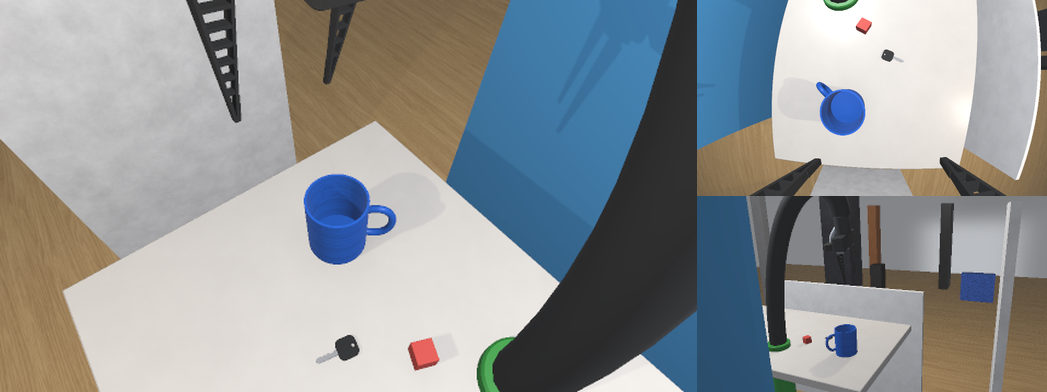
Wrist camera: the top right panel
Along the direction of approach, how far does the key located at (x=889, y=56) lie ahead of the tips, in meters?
0.269 m
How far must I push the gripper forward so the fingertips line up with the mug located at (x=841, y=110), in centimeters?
25.2 cm
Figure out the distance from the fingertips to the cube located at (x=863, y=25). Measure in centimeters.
31.0 cm
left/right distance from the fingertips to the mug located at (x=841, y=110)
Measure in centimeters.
left by 10.4 cm
